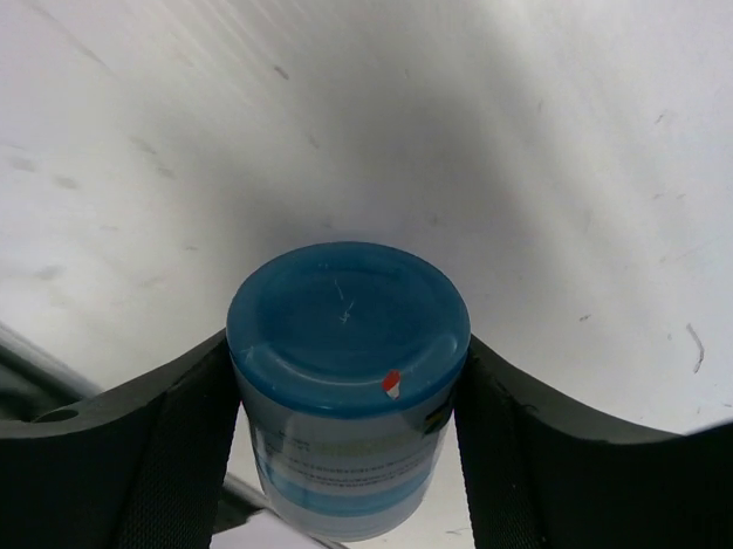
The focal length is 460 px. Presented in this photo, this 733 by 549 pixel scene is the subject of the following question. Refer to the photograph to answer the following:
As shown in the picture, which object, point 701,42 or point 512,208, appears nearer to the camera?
point 701,42

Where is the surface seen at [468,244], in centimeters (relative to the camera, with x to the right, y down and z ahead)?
(3.8, -1.1, 16.9)

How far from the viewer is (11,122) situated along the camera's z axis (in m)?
0.161

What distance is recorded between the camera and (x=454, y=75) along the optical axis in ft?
0.445

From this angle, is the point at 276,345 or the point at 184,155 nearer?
the point at 276,345

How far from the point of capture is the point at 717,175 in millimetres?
143

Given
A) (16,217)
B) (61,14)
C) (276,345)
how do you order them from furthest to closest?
(16,217) → (61,14) → (276,345)

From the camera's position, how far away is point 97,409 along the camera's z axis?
80 mm

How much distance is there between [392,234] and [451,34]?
69 millimetres

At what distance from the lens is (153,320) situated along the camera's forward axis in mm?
213

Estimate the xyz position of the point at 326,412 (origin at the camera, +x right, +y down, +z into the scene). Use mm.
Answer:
(-9, 31, 103)

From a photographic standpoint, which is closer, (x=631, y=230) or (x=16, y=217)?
(x=631, y=230)

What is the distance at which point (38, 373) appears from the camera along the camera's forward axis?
0.811ft

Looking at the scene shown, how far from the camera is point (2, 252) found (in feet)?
0.652

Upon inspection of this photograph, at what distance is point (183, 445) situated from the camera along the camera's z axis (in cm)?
9.5

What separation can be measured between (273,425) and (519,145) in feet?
0.364

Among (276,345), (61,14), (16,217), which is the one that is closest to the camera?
(276,345)

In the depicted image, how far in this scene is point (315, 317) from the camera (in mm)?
124

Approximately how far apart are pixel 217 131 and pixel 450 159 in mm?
79

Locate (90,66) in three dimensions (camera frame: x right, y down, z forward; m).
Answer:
(-0.088, -0.067, 0.146)

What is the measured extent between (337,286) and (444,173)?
0.178 feet

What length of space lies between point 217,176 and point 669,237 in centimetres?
16.1

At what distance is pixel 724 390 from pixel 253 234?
0.212 m
